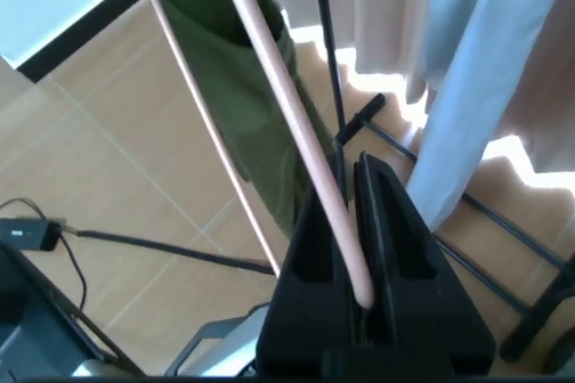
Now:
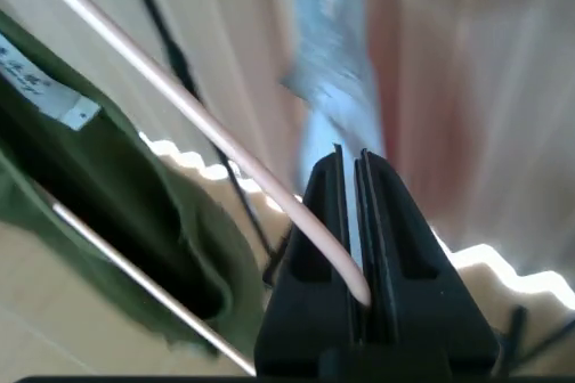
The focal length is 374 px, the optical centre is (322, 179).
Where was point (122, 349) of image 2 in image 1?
[190, 184]
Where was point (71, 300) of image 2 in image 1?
[150, 131]
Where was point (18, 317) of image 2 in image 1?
[107, 135]
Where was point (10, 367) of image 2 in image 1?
[99, 175]
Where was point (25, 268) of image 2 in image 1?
[114, 93]
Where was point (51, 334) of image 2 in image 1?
[132, 156]
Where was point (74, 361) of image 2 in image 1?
[149, 184]
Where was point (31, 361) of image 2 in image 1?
[115, 175]
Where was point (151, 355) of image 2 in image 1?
[214, 195]
